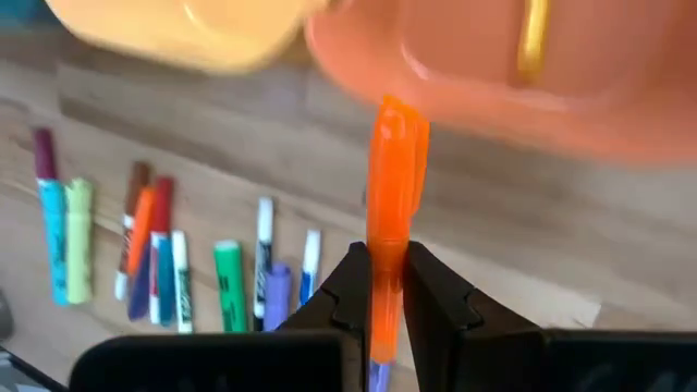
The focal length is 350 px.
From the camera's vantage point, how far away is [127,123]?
0.276 m

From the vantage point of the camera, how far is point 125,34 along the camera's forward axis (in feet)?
0.567

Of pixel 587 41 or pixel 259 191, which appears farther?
pixel 259 191

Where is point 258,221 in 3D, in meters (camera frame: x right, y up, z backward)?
(-0.066, -0.017, -0.253)

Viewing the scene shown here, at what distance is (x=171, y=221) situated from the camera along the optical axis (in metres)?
0.282

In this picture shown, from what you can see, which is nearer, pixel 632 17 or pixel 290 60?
pixel 632 17

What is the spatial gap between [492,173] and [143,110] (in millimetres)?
252

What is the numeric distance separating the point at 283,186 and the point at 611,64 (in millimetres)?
190

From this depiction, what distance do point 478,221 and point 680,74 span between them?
106 mm

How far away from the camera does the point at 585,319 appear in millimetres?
191

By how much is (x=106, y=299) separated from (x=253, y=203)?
8.27 inches

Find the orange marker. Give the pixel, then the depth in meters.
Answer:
(389, 186), 0.092 meters

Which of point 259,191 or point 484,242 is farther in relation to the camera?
point 259,191

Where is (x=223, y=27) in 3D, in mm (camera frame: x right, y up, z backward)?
(-80, 107, -221)

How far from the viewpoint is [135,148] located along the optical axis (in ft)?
0.913

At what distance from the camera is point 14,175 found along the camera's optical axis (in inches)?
13.46

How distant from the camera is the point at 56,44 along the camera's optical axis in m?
0.283

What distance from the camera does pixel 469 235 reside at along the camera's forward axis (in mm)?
203
